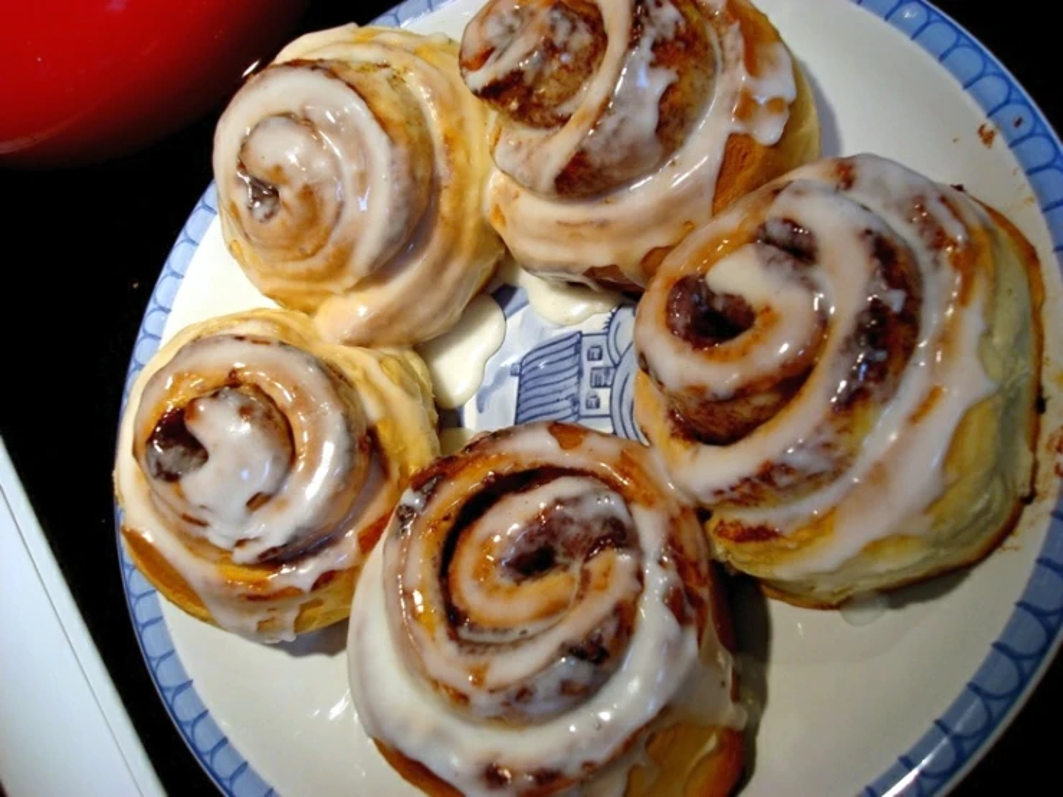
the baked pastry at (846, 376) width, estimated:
10.0 cm
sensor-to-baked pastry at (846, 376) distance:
35.6 cm
